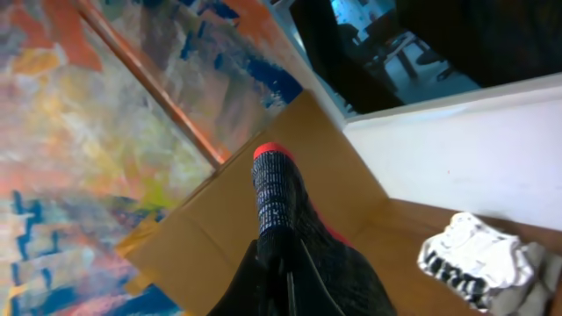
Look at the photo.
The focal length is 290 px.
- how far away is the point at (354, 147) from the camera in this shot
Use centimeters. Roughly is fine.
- 113 cm.
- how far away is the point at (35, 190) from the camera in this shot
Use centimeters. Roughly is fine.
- 80 cm.
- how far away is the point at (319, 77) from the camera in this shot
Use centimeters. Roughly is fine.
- 107 cm.
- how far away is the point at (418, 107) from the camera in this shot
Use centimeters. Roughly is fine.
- 78 cm.
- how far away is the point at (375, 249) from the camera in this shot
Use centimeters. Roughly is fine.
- 101 cm.
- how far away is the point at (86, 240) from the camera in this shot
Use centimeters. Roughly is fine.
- 84 cm.
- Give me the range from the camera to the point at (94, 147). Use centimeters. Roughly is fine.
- 85 cm.
